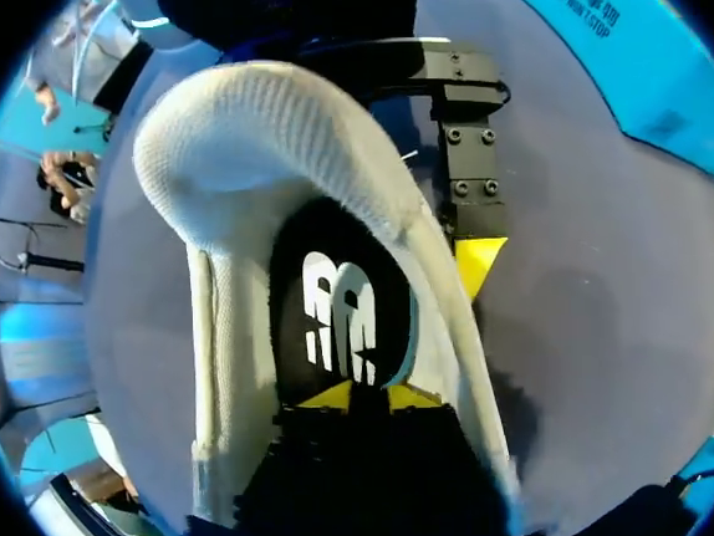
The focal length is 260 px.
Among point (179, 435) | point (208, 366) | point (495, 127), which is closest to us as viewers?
point (208, 366)

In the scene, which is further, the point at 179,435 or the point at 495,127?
the point at 179,435

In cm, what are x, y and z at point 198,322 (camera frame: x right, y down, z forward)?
(-4.5, 1.5, 6.3)

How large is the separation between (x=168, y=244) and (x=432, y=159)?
20.4 cm

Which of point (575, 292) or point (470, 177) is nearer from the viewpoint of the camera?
point (470, 177)

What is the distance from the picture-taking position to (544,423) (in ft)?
0.352

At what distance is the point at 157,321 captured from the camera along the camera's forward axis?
0.557 ft

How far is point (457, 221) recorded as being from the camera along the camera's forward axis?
0.087m

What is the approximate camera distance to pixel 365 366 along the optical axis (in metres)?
0.103

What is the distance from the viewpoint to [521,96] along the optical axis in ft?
0.429

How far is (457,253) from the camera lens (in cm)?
9.1

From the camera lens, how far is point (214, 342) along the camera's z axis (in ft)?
0.212

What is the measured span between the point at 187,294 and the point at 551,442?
27.2 cm

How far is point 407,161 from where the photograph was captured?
14.2cm

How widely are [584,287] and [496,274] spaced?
0.062 metres

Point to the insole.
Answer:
[340, 315]

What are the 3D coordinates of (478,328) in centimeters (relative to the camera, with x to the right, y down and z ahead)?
(6.3, 3.1, 12.4)

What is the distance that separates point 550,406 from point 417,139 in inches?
7.11
